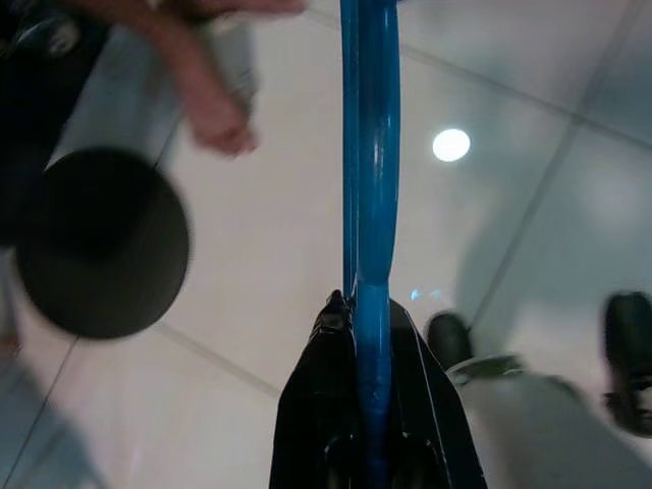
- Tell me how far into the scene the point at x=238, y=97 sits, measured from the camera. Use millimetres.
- It's 662 millimetres away.
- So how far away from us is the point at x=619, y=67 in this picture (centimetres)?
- 56.3 centimetres, roughly.
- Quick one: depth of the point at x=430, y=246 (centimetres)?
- 58.9 centimetres.
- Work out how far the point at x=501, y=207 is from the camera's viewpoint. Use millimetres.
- Estimated at 577 millimetres.
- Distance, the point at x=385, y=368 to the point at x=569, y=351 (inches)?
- It comes to 22.8 inches.
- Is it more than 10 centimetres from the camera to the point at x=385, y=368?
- No.
